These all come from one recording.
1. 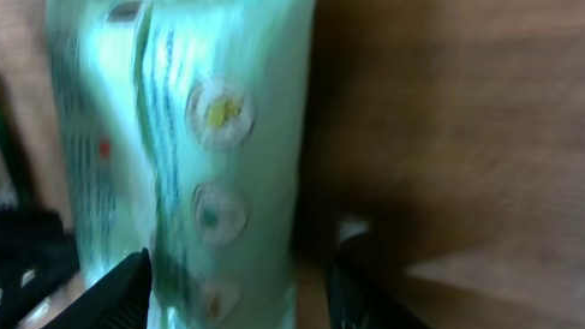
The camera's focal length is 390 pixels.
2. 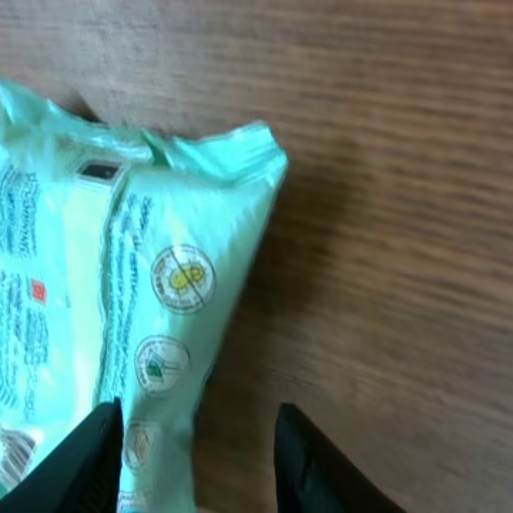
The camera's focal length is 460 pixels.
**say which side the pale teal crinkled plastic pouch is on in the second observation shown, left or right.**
left

